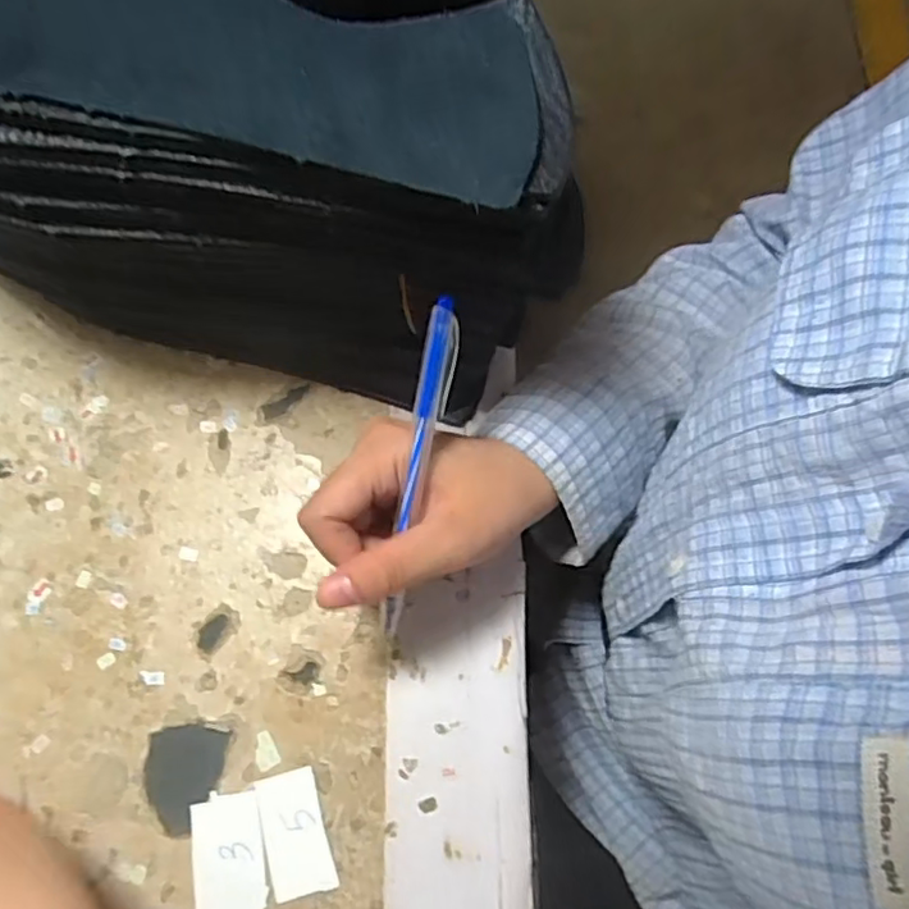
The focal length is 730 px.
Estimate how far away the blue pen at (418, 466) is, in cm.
27.8
